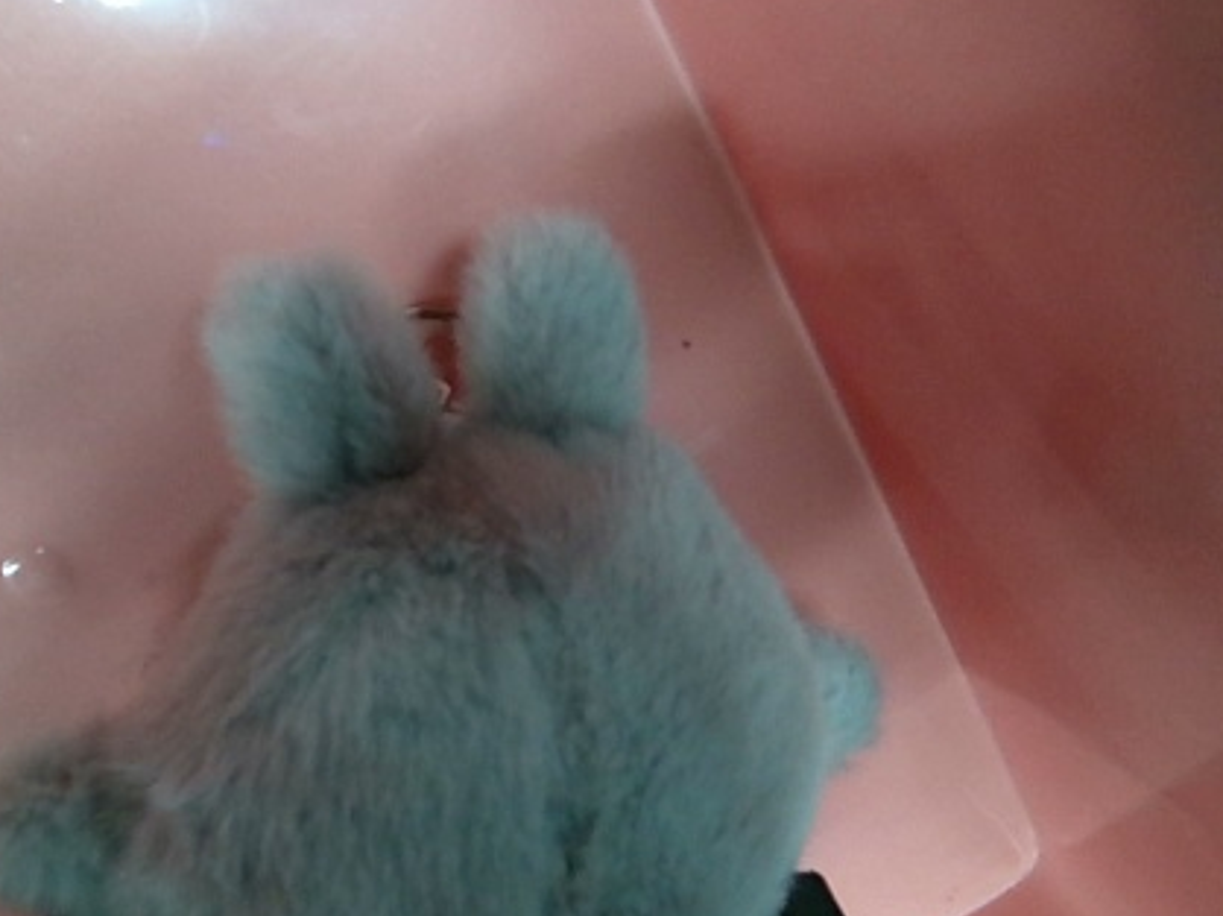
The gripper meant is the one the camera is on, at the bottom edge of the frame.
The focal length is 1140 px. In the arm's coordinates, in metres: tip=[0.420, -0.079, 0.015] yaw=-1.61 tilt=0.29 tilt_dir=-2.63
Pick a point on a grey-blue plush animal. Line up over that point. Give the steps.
Grey-blue plush animal: at (460, 774)
Going straight down, the gripper lands at: (436, 812)
Offset right in the image ~ -0.001 m
Offset up in the image ~ 0.046 m
Image right, in the arm's axes = (cos(yaw), sin(yaw)) = (cos(-1.61), sin(-1.61)) = (-0.039, -0.999)
Image up, in the arm's axes = (-sin(yaw), cos(yaw)) = (0.999, -0.039)
Move = offset right * image right + offset up * image up = -0.001 * (-0.039, -0.999) + 0.046 * (0.999, -0.039) = (0.046, -0.001) m
Target = tip + move = (0.420, -0.079) + (0.046, -0.001) = (0.466, -0.080) m
Distance to move = sqrt(0.046**2 + (-0.001)**2) = 0.046 m
Already lined up (within 0.02 m)? 0.046 >= 0.02, so no
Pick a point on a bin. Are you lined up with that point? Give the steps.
Bin: at (1107, 136)
Going straight down, the gripper lands at: (436, 812)
Offset right in the image ~ 0.045 m
Offset up in the image ~ 0.108 m
Image right, in the arm's axes = (cos(yaw), sin(yaw)) = (cos(-1.61), sin(-1.61)) = (-0.039, -0.999)
Image up, in the arm's axes = (-sin(yaw), cos(yaw)) = (0.999, -0.039)
Move = offset right * image right + offset up * image up = 0.045 * (-0.039, -0.999) + 0.108 * (0.999, -0.039) = (0.106, -0.049) m
Target = tip + move = (0.420, -0.079) + (0.106, -0.049) = (0.526, -0.128) m
Distance to move = sqrt(0.106**2 + (-0.049)**2) = 0.117 m
Lined up (within 0.02 m)? 0.117 >= 0.02, so no
